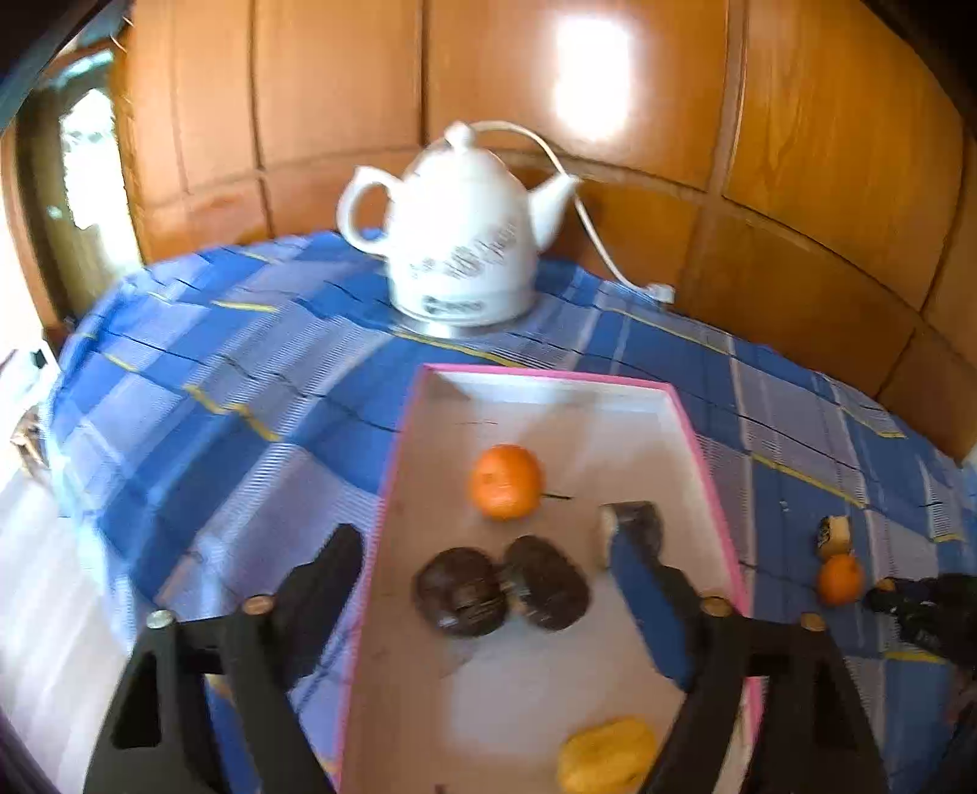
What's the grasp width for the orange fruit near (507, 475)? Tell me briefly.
Something like 0.039 m.
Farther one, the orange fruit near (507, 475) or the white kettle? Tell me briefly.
The more distant is the white kettle.
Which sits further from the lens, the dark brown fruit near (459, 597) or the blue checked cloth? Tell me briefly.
The blue checked cloth, by depth.
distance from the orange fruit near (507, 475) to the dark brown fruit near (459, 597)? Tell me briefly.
Looks like 0.067 m.
